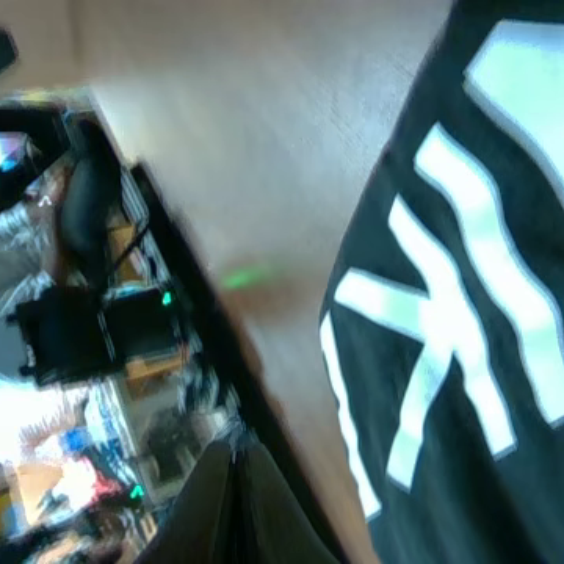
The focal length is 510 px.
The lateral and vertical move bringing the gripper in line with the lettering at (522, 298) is 3 inches to the right and 0 inches up.
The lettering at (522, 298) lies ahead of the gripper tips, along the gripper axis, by 2 inches.
